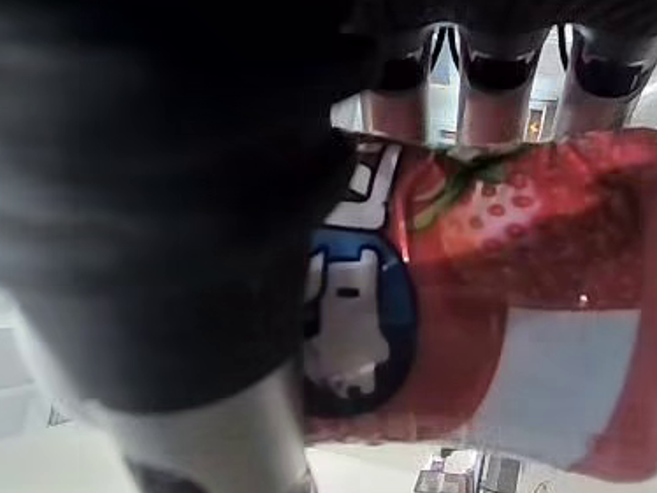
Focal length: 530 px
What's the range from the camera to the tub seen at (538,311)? Roughly 8.2 cm
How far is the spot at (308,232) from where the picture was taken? Roughly 6.5 cm
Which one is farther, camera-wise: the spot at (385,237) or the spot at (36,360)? The spot at (385,237)
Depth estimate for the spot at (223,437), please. Roughly 7.1 cm
